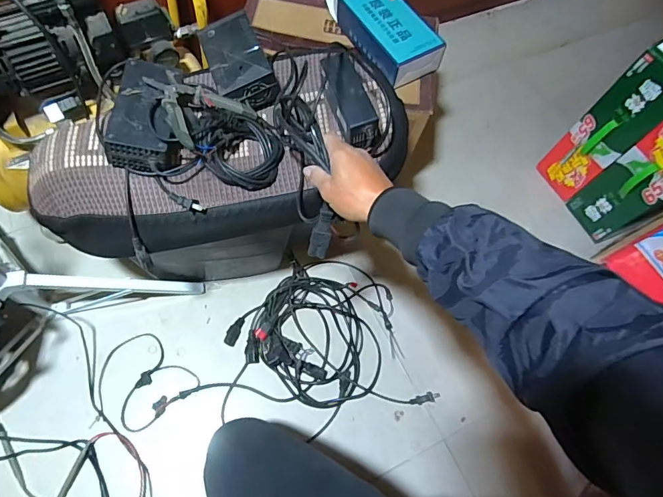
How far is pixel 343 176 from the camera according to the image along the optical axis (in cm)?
49.6

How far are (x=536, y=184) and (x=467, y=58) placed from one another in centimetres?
56.5

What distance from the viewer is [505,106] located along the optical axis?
4.200 feet

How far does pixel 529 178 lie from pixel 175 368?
991 mm

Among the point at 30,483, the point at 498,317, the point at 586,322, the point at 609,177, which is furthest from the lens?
the point at 609,177

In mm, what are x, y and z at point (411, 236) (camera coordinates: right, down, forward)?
(81, -13, 449)

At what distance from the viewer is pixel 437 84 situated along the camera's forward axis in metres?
1.291

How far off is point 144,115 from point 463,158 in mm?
850

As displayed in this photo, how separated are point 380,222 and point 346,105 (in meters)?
0.245

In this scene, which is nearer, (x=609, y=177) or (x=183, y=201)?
(x=183, y=201)

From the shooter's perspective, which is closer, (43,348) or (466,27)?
(43,348)

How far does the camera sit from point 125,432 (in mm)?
807

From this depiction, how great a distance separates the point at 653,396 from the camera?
265 mm

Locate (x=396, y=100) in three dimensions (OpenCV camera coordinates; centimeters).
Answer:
(10.6, -24.6, 71.0)

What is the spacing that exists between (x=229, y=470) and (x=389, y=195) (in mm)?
438

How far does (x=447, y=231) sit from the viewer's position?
417mm

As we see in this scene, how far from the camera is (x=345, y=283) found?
0.992 m

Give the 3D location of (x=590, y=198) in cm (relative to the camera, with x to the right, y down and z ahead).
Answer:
(62.0, -12.4, 109.0)

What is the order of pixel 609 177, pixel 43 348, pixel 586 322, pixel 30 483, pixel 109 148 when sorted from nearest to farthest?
1. pixel 586 322
2. pixel 109 148
3. pixel 30 483
4. pixel 43 348
5. pixel 609 177

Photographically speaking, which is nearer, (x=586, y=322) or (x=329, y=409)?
(x=586, y=322)

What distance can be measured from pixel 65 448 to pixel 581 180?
1.261 m

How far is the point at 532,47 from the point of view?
1.446m

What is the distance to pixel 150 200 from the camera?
2.079 feet
